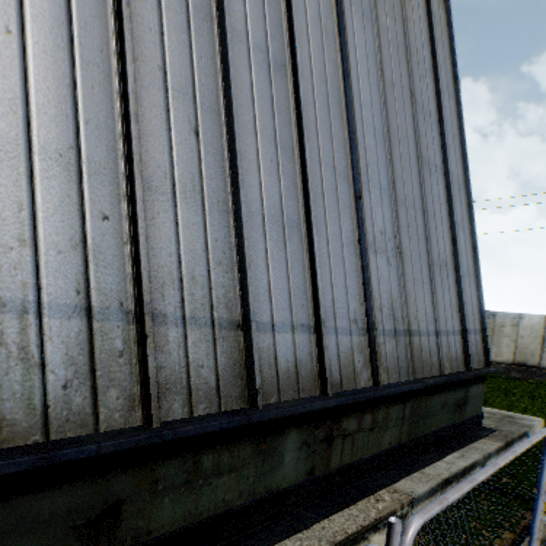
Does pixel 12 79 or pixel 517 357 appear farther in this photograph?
pixel 517 357

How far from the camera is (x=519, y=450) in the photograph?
12.9ft

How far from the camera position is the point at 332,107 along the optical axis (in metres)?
7.93

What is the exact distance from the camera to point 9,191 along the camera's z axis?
3571mm

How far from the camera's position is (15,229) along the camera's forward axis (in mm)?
3533

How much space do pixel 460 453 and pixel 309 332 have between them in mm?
5271

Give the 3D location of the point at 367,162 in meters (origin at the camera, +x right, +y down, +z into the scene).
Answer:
(1.57, -1.82, 8.57)

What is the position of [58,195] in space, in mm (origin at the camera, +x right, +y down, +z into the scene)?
(-1797, -624, 3889)

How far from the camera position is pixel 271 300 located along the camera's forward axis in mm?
5795

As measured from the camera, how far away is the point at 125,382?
396cm

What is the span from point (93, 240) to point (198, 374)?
5.43 ft

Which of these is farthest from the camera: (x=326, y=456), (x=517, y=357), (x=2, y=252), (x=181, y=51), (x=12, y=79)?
(x=517, y=357)

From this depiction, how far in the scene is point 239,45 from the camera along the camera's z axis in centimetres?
630

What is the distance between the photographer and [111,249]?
164 inches

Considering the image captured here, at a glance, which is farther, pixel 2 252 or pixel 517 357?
pixel 517 357

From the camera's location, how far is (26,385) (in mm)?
3301

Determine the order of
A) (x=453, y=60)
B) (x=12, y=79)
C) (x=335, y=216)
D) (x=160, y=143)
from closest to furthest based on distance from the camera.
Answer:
(x=12, y=79), (x=160, y=143), (x=335, y=216), (x=453, y=60)

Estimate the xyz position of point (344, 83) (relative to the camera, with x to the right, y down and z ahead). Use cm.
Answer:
(111, -301, 834)

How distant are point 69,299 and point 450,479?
7200mm

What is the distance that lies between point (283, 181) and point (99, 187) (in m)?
2.84

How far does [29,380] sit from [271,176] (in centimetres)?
402

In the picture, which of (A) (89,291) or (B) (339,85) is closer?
(A) (89,291)

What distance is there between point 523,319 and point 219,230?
26.2 m
